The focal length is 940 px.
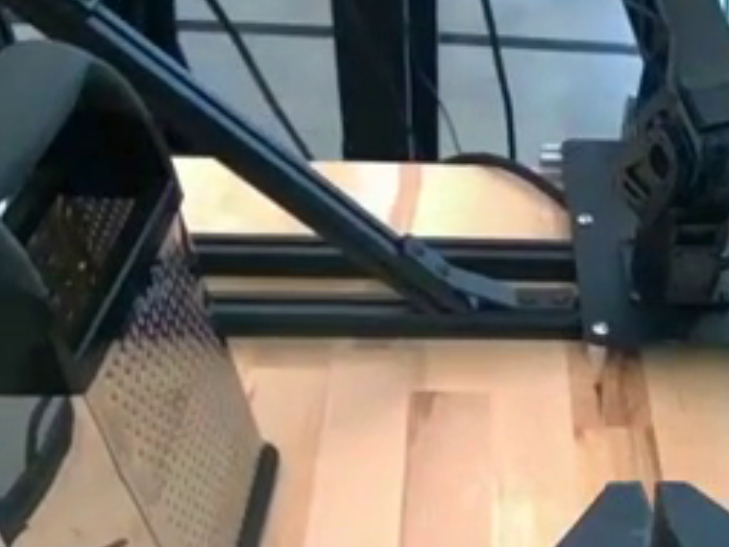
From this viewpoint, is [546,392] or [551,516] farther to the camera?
[546,392]

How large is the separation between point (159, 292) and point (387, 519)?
175mm

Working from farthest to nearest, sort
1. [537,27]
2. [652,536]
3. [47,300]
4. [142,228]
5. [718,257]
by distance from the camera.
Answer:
1. [537,27]
2. [718,257]
3. [142,228]
4. [47,300]
5. [652,536]

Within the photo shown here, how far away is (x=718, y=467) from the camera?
18.81 inches

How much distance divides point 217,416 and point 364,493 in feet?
0.31

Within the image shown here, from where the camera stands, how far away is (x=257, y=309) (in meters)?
0.58

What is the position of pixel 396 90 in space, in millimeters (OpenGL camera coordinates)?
(41, 199, -1063)

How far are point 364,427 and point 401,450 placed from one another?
0.03 m

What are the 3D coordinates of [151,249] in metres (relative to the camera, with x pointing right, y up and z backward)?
(-0.074, 0.008, -0.368)

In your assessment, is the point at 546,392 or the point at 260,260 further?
the point at 260,260

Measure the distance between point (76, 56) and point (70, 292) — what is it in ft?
0.28

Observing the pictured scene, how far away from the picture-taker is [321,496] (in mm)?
490

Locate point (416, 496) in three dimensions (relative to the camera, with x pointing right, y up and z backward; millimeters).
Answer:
(28, -116, -484)

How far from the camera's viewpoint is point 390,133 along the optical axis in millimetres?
1091

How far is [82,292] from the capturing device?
0.32m

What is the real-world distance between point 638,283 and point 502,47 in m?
2.18

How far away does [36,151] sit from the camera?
12.38 inches

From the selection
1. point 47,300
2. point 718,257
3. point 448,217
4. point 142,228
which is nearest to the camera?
point 47,300

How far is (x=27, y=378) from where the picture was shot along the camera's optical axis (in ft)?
1.04

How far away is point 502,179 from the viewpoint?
0.69 metres

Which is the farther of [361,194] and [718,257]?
[361,194]

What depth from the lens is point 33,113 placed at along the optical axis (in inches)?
12.58

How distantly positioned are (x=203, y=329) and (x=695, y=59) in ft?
0.90
